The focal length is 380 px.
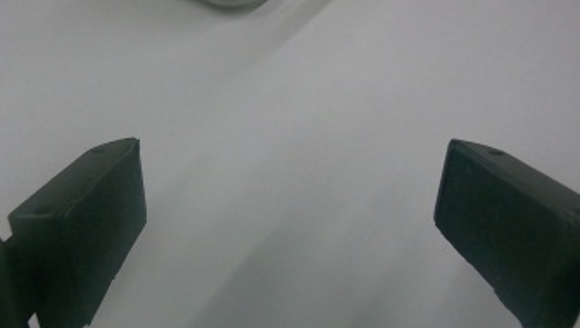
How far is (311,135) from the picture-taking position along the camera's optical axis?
0.158 meters

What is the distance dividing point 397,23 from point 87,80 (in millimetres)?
162

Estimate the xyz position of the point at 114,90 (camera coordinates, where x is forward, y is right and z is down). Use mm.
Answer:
(177, -85, -36)

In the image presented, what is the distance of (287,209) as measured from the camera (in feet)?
0.453

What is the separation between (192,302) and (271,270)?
28mm

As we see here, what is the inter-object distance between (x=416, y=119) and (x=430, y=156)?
19 millimetres

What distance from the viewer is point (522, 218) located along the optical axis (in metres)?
0.077

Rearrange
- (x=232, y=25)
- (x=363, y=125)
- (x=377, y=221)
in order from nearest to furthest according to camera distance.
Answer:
(x=377, y=221) < (x=363, y=125) < (x=232, y=25)

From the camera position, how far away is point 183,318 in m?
0.116

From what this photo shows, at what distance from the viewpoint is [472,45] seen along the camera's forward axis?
0.617ft

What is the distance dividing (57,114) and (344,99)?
0.438 feet

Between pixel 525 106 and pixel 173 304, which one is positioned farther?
pixel 525 106

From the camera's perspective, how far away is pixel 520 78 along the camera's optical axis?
174 mm

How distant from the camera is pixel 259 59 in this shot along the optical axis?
0.187m

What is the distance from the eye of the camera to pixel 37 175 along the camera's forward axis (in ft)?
0.491

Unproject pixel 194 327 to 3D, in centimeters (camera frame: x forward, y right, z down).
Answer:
(11.5, -3.0, 5.1)

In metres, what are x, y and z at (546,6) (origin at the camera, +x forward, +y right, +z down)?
(0.204, 0.133, -0.082)

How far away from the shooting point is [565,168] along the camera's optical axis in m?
0.146

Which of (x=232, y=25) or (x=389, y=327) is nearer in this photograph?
(x=389, y=327)

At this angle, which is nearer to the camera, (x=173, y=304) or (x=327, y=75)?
(x=173, y=304)

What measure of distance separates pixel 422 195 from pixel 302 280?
0.055m

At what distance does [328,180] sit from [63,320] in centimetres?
9.9

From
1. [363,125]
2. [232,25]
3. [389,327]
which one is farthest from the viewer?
[232,25]
